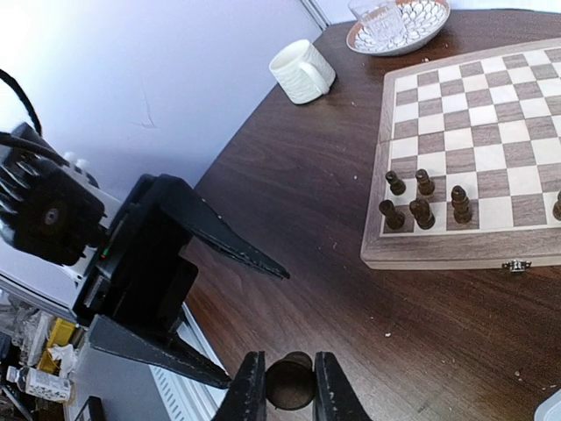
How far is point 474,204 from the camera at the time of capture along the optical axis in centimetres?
22.5

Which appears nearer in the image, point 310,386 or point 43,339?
point 310,386

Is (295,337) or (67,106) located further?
(67,106)

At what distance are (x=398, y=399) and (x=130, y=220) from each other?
0.799ft

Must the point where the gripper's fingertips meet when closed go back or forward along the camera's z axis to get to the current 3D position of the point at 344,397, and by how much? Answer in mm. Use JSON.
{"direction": "back", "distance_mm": 28}

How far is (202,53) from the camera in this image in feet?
1.960

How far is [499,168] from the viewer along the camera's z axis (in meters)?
0.223

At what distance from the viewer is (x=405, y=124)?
0.321 metres

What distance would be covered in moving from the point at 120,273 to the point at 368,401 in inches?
8.76

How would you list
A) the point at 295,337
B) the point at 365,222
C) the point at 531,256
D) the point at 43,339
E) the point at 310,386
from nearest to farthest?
the point at 310,386 → the point at 531,256 → the point at 295,337 → the point at 365,222 → the point at 43,339

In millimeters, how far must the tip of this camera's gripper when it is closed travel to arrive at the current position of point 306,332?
214

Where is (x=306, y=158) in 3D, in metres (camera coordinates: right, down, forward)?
(0.032, -0.075, 0.441)

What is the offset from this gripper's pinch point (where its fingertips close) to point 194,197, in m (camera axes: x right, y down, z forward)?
(-0.050, -0.060, 0.061)

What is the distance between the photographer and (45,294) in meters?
0.537

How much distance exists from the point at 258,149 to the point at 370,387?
0.435 metres

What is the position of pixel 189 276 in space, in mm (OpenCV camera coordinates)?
(-65, 47, 193)

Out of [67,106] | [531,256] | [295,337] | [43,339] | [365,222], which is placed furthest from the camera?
[43,339]

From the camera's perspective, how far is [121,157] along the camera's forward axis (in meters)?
0.572

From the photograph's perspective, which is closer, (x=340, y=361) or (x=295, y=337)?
(x=340, y=361)

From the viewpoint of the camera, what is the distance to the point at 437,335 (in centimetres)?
21.2

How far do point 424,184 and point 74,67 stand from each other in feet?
2.118

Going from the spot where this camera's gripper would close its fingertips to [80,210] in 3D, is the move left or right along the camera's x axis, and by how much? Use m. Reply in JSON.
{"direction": "left", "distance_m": 0.091}

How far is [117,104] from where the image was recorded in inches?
21.04

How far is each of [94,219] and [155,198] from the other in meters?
0.040

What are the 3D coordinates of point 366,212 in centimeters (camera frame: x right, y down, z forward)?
(9.2, 0.5, 32.5)

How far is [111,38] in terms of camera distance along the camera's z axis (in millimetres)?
475

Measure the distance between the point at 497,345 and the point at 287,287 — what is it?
233 mm
